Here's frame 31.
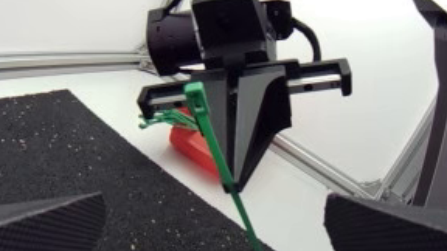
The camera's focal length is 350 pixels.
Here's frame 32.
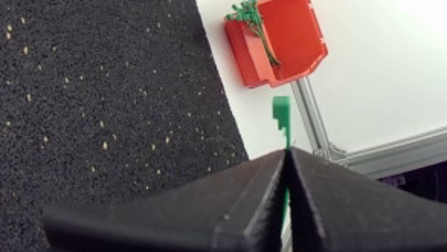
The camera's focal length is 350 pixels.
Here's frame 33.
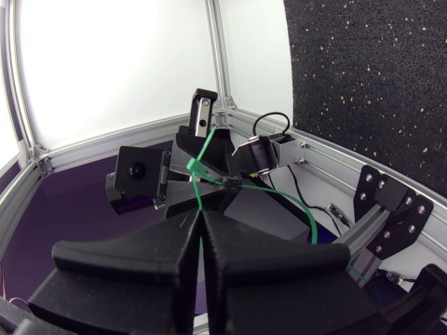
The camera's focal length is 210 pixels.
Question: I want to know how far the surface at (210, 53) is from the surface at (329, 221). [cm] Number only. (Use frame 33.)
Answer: 68.6

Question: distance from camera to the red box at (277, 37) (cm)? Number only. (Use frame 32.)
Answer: 73.0

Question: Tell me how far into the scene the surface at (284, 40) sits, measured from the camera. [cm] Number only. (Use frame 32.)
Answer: 72.5

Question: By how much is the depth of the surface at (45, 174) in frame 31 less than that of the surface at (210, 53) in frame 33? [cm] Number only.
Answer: 31.6

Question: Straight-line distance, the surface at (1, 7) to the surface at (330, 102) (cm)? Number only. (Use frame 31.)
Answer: 72.8

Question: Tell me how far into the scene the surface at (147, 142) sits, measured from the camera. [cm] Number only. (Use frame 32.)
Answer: 35.9

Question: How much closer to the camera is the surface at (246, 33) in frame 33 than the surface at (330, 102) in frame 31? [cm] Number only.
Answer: 26.0

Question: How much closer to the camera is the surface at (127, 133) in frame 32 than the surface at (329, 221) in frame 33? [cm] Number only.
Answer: 14.0

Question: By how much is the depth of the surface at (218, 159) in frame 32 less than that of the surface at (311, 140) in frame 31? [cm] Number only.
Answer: 36.7

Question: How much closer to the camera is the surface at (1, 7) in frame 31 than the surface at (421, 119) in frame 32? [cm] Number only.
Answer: 24.6

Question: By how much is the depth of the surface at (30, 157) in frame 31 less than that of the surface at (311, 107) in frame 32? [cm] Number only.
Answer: 44.5

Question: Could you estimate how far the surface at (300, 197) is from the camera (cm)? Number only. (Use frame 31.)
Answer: 68.3

